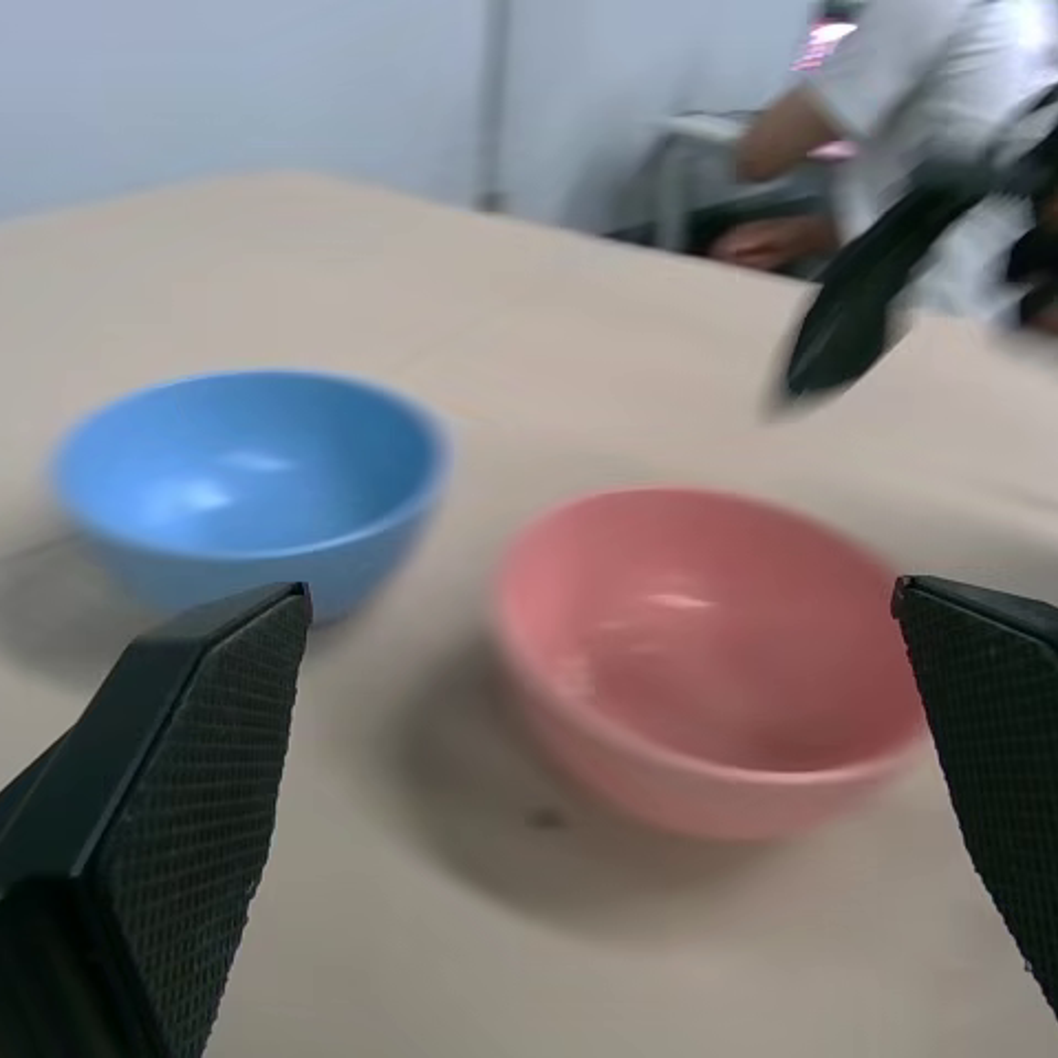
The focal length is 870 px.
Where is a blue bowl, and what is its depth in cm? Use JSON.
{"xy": [250, 472], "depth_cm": 36.0}
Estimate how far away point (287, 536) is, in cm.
34.5
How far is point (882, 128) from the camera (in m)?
1.021
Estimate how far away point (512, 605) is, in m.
0.256
